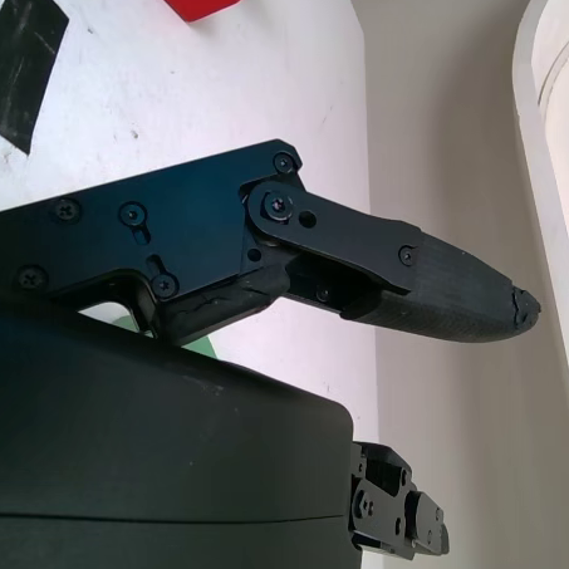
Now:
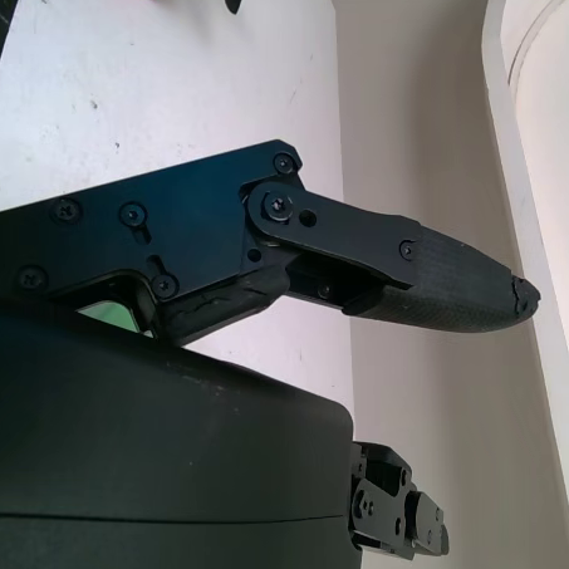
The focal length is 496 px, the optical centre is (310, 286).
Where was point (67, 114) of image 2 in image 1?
[108, 145]
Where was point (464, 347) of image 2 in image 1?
[494, 378]
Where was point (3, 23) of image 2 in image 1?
[50, 53]
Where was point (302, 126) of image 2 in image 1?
[330, 149]
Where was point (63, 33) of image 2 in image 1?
[106, 62]
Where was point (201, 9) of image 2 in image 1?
[239, 35]
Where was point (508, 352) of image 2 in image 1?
[541, 385]
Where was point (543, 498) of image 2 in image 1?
out of view
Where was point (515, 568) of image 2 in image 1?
out of view
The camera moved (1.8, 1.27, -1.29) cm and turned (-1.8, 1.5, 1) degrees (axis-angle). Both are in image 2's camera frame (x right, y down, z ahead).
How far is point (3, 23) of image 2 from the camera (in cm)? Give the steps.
In image 1: (50, 53)
Lens distortion: small
With the camera's turn undone = (50, 53) rotated by (1.8, -1.5, -1) degrees = (25, 35)
Parallax in x = 25 − 3 = 22 px
Pixels from centre = 25 − 310 = -285 px
Depth = (focal length × move right − pixels from centre × move ahead) ÷ parallax = (496 × 1.8 − (-285) × (-1.29)) ÷ 22 = (892.8 − 367.65) ÷ 22 = 525.15 ÷ 22 = 23.9 cm
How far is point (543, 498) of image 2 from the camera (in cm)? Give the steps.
In image 1: out of view, so can't triangulate
Estimated depth ≈ 55.3 cm
